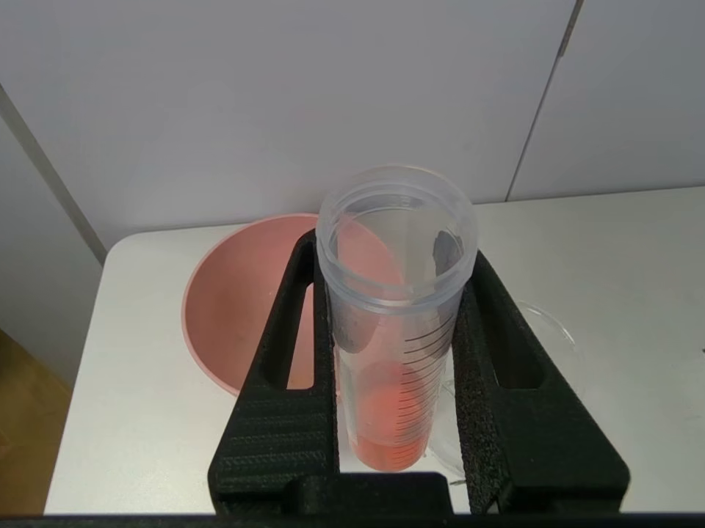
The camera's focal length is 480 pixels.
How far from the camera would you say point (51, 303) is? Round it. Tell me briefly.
52 centimeters.
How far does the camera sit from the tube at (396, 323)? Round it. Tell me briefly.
About 10 centimeters.
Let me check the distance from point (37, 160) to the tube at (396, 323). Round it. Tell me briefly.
The distance is about 38 centimeters.
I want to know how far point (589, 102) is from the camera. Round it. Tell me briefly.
Somewhere near 39 centimeters.
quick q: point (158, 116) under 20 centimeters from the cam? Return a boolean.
False
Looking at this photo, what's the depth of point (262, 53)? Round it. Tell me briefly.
About 32 centimeters from the camera.
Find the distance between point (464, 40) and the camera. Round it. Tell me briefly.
Depth: 33 centimeters.
